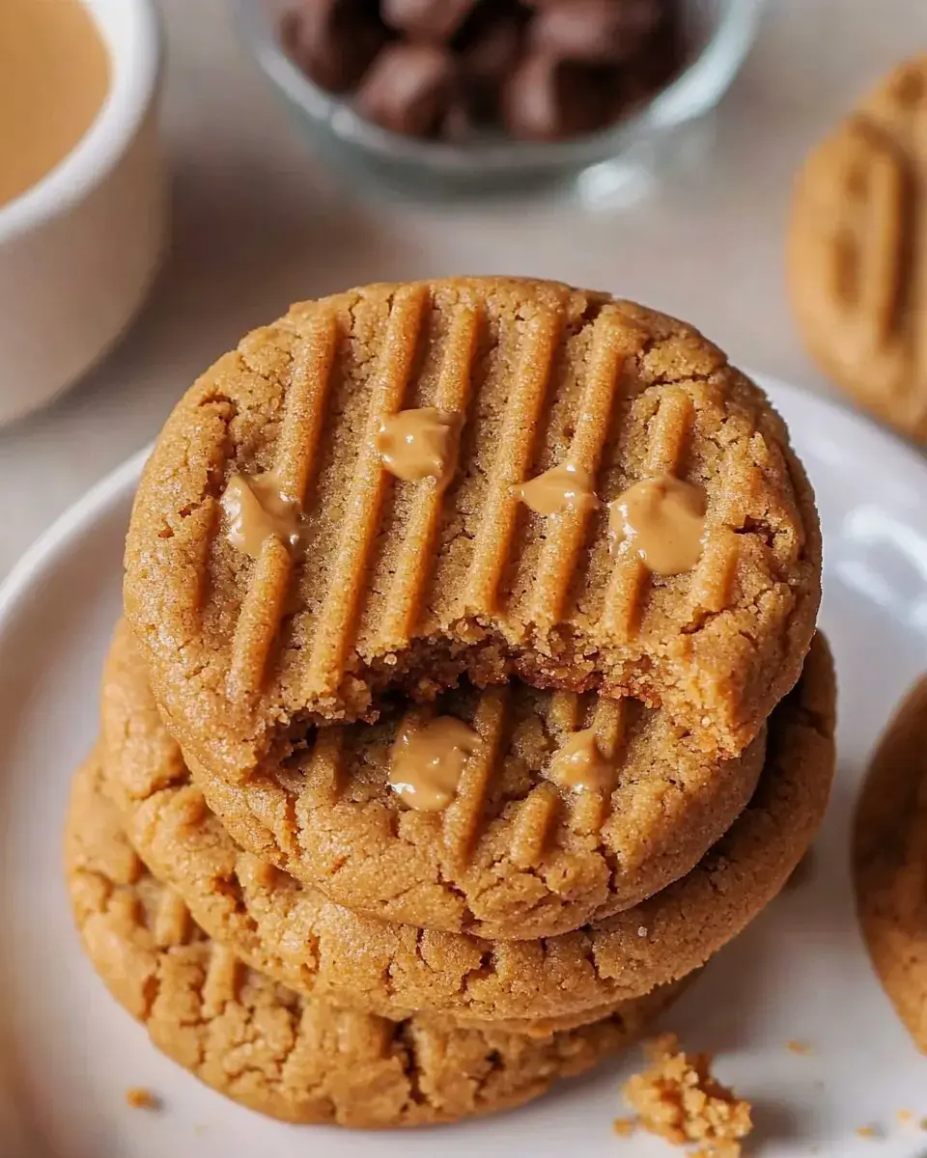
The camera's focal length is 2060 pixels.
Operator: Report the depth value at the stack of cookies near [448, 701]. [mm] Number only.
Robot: 213
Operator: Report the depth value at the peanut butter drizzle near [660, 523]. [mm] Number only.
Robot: 203
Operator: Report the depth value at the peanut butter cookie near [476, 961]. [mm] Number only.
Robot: 209
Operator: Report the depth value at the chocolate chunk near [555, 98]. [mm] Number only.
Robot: 301
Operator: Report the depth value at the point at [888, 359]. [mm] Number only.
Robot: 293
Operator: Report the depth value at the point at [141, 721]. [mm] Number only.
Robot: 232
